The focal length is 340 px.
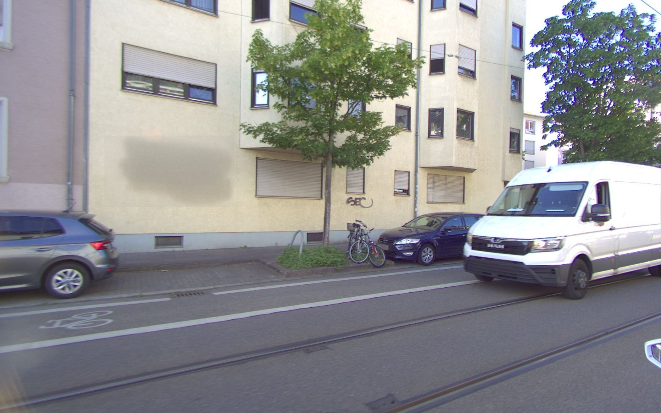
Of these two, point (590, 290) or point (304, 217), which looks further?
point (304, 217)

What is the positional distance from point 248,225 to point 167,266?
3202mm

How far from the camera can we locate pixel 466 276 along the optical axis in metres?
7.73

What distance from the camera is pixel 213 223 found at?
10.7 m

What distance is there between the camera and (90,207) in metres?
9.10

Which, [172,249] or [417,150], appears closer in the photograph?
[172,249]

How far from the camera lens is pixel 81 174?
29.5 ft

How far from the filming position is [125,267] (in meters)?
8.06

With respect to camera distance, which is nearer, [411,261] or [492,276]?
[492,276]

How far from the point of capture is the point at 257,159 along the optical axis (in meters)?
11.4

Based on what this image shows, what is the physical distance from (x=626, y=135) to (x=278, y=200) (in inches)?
614

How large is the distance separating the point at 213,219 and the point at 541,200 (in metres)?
9.21

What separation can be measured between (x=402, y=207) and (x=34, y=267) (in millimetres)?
12121

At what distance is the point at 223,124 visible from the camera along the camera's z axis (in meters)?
10.9

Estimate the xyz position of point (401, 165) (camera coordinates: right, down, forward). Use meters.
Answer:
(2.96, -1.83, 14.65)

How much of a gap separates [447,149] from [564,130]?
7.38 metres

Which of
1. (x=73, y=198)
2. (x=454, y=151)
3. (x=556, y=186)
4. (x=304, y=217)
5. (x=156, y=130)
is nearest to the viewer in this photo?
(x=556, y=186)

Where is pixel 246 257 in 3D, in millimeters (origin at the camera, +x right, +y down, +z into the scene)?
(-2435, 1329, 9562)

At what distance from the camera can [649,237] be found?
24.9 feet

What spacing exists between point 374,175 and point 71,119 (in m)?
9.97

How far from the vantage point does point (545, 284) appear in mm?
7005

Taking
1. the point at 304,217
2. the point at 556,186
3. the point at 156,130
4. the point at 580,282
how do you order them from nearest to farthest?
the point at 580,282, the point at 556,186, the point at 156,130, the point at 304,217

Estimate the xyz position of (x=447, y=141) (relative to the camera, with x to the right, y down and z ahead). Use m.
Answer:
(4.98, -2.83, 14.73)
